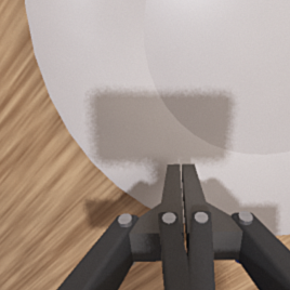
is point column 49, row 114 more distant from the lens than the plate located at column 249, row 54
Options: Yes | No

Yes

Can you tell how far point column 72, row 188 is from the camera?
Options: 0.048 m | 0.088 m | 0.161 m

0.161 m

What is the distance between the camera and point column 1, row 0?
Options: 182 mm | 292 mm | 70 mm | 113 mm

113 mm

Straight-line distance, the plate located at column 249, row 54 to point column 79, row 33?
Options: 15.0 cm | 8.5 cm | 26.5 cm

8.5 cm

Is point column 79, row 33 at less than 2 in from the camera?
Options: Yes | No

No

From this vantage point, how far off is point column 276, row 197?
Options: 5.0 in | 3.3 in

5.0 in

